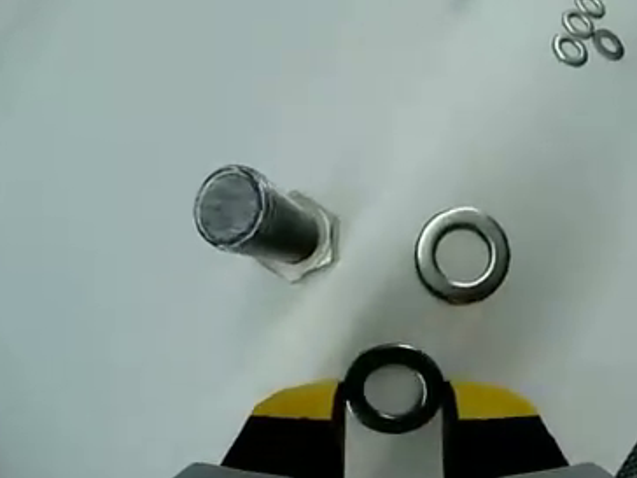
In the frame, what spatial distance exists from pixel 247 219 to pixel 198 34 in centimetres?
14.2

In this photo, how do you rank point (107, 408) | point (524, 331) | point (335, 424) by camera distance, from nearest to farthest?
point (335, 424) < point (524, 331) < point (107, 408)

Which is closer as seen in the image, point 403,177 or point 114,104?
point 403,177

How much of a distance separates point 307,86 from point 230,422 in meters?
0.15

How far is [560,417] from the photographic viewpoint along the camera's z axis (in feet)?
0.38

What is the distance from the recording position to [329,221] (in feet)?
0.45

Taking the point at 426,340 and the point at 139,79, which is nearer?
the point at 426,340

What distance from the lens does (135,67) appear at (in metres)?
0.17

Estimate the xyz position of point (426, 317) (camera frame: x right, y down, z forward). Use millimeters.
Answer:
(39, 30, 132)

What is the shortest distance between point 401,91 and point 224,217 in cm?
10.1

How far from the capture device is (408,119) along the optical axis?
0.14 m

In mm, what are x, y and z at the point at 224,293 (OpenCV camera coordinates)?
(-39, 22, 147)

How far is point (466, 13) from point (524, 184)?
88 millimetres

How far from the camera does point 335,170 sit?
0.471 feet

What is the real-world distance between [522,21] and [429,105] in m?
0.07

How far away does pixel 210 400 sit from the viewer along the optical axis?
5.68 inches

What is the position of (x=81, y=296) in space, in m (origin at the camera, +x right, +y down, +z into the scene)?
(-0.125, 0.031, 0.162)

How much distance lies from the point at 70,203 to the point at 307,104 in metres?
0.14

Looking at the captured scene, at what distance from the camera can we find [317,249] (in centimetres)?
12.9

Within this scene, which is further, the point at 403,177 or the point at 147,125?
the point at 147,125

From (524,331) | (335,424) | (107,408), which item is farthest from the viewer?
(107,408)

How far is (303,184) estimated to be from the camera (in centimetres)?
14.6

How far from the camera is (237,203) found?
78 mm
